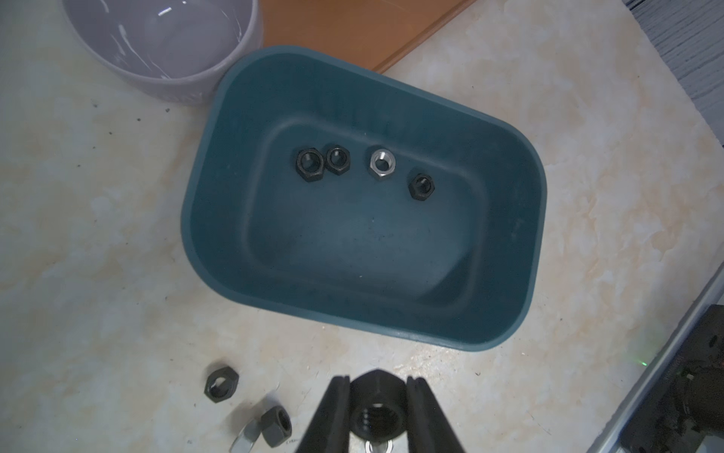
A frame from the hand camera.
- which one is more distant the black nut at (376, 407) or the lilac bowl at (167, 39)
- the lilac bowl
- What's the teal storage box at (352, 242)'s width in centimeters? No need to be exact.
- 16 centimetres
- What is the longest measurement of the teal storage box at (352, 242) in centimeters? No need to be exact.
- 24 centimetres
